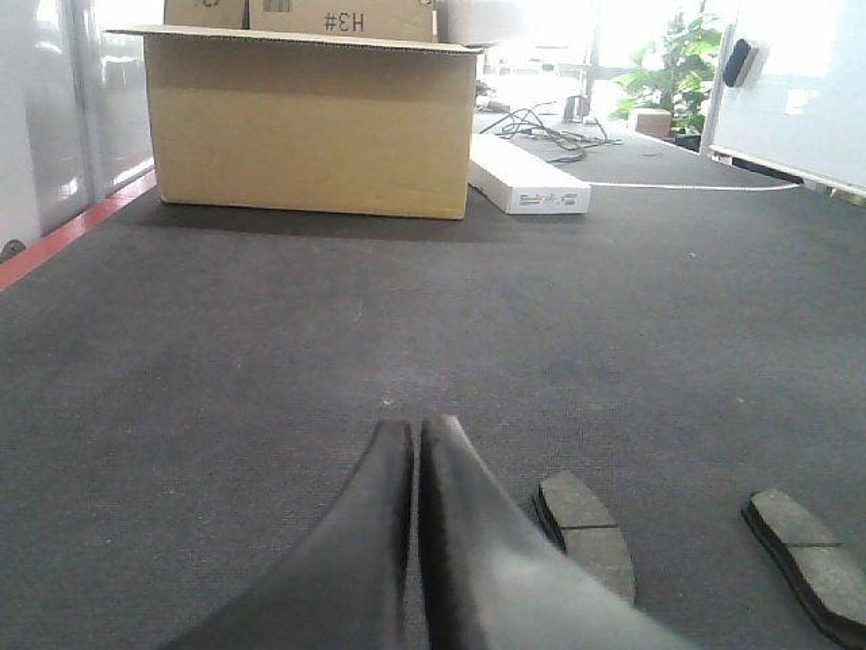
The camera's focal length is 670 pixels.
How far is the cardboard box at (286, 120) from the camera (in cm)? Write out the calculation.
True size ≈ 44.5 cm
Opposite edges: (151, 112), (470, 132)
Size in the image = √((470 − 151)² + (132 − 112)²) = 320 px
Distance = focal length × true size ÷ size in the image = 670 × 44.5 ÷ 320 = 93.2 cm
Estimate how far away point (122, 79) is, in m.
1.15
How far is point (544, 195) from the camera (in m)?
1.07
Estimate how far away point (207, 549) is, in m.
0.35
